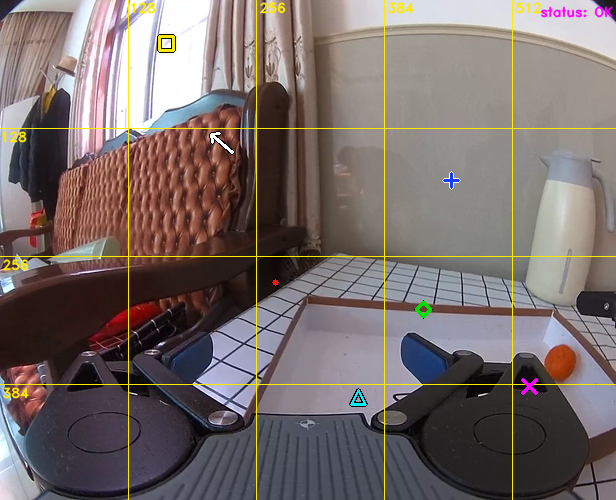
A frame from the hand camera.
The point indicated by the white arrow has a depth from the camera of 589 millimeters.
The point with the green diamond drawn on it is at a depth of 314 millimeters.
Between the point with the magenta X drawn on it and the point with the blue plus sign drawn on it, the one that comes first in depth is the point with the magenta X drawn on it.
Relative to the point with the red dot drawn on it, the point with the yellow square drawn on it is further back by 372 millimeters.
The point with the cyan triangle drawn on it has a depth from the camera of 237 millimeters.
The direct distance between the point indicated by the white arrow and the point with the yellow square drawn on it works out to 1061 millimeters.
